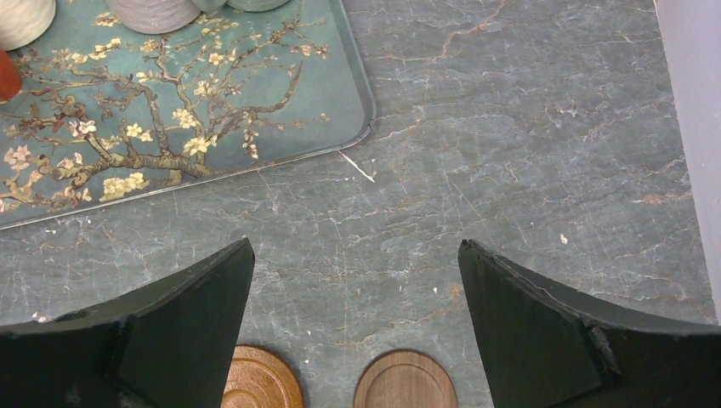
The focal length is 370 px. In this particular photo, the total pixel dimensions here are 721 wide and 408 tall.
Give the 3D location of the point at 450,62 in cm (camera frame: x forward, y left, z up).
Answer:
(42.1, -10.5, 16.4)

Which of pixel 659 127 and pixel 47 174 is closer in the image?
pixel 47 174

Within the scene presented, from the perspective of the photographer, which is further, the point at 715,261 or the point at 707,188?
the point at 707,188

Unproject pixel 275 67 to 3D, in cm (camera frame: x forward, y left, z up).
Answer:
(39.8, 9.1, 15.0)

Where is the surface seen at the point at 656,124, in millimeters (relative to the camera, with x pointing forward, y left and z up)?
(415, -340, 92)

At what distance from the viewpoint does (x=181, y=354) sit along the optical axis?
3.51 inches

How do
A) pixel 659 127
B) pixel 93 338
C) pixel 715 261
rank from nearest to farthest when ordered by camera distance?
pixel 93 338 < pixel 715 261 < pixel 659 127

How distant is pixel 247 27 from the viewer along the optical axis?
1.347 ft

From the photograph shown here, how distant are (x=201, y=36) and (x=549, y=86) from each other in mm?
397

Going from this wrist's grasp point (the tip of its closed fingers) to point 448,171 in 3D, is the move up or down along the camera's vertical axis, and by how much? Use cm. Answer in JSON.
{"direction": "up", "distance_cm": 5.2}

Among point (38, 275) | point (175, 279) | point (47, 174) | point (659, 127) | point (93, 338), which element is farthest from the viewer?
point (659, 127)

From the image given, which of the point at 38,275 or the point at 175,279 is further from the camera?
the point at 38,275

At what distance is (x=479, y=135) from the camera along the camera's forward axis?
39.6 cm

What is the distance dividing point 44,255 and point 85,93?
0.545ft

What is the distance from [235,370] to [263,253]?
0.335ft

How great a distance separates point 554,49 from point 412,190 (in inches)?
10.04

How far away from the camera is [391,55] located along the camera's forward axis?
0.419 metres

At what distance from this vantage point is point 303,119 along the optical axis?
384 millimetres

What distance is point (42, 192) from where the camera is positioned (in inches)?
13.65

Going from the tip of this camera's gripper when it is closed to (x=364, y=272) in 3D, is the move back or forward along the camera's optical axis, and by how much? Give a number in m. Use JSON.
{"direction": "forward", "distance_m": 0.198}

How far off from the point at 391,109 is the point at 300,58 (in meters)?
0.115

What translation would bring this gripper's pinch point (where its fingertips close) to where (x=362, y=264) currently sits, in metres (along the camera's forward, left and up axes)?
(0.200, -0.005, -0.040)

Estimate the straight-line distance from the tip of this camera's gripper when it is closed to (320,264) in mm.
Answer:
205

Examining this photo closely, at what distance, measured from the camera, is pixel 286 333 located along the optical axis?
32.8 cm

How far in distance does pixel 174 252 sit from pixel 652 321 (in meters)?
0.357

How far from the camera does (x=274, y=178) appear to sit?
369 millimetres

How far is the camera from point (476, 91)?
412 mm
